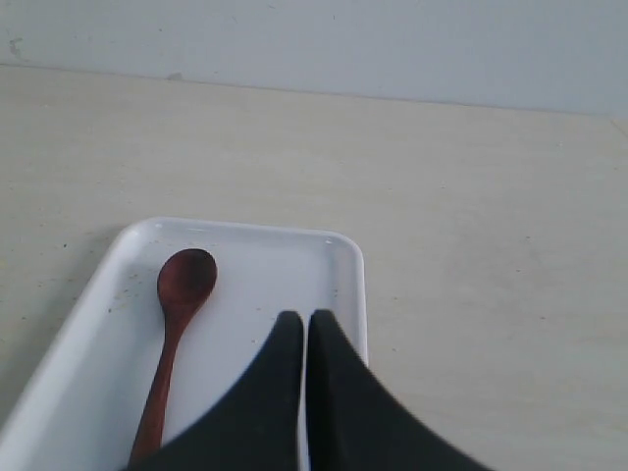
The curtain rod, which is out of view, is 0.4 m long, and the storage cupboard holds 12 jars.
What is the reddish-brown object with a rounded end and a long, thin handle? It is a spoon.
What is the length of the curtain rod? The curtain rod is 0.4 m long.
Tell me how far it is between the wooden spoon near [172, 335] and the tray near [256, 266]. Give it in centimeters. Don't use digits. ten centimetres
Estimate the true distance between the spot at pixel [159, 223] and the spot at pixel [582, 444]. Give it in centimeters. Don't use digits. thirty-four centimetres
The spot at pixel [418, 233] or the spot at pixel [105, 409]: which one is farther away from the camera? the spot at pixel [418, 233]
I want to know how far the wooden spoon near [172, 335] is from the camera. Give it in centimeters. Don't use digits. thirty-two centimetres
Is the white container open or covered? Open.
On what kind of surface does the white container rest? The white container rests on a pale, light-coloured surface.
